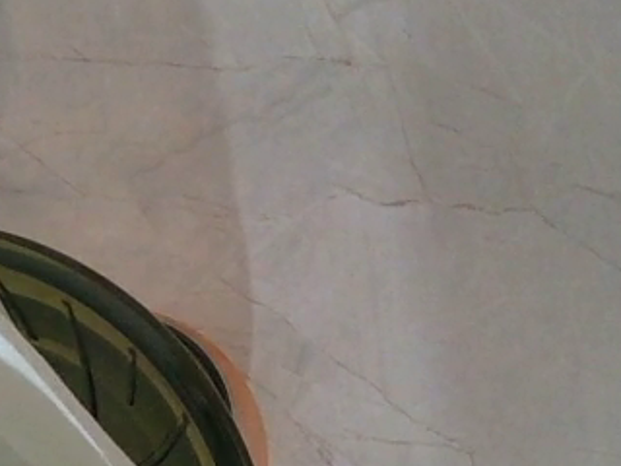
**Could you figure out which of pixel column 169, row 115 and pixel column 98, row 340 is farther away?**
Pixel column 169, row 115.

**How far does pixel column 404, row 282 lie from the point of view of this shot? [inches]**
Approximately 10.8 inches.

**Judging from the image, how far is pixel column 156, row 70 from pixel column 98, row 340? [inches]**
Approximately 7.5 inches.

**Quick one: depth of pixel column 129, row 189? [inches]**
Approximately 10.7 inches.

